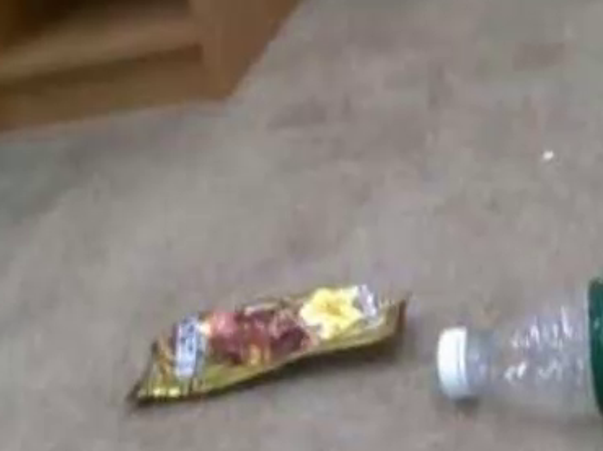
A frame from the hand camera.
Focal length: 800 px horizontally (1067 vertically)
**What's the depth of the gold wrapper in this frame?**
0.577 meters

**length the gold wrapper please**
0.185 meters

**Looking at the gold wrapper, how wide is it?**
0.047 meters

